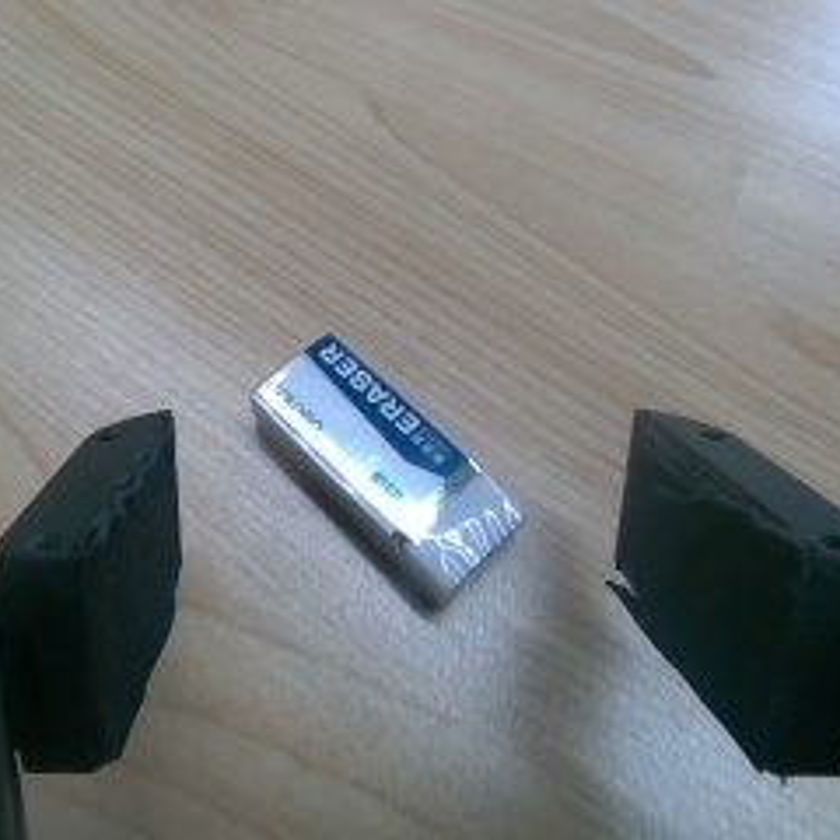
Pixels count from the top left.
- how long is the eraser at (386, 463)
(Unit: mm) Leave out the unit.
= 43
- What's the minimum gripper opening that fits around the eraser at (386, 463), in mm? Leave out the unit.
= 19
